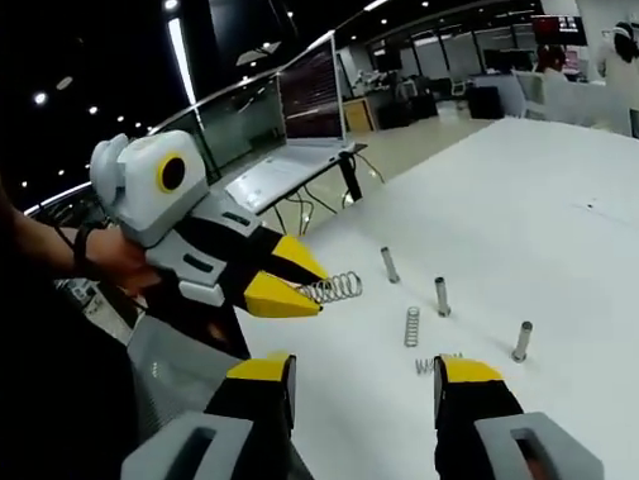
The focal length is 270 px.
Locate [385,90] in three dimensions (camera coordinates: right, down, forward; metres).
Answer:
(1.187, -2.920, 4.522)

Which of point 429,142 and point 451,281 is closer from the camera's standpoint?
point 451,281

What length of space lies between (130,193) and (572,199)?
0.61 meters

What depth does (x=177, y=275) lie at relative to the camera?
0.533 ft

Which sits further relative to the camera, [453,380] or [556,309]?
[556,309]

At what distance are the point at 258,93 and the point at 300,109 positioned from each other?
18.681 feet

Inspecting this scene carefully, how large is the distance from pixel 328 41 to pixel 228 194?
0.45 meters

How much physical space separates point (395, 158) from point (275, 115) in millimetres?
3566

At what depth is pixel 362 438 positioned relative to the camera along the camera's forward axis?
20.8 cm

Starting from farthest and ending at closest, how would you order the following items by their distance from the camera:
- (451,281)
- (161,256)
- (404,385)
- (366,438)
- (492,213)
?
(492,213)
(451,281)
(404,385)
(366,438)
(161,256)

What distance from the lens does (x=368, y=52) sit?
4752 mm

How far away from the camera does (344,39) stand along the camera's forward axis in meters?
4.75

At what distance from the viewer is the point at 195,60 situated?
3.70 meters

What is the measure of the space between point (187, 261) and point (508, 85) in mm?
4761

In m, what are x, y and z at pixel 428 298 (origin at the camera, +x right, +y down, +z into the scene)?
(0.140, 0.077, 0.323)

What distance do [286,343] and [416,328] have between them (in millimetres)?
182

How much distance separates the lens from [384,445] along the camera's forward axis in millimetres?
193

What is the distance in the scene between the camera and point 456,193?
505mm

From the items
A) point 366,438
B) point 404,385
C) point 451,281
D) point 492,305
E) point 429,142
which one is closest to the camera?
point 366,438

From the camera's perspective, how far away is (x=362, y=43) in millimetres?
4697

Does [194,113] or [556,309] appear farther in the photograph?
[194,113]

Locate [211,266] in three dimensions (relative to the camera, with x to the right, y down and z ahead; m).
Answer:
(-0.073, 0.018, 0.171)

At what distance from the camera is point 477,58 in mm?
3683
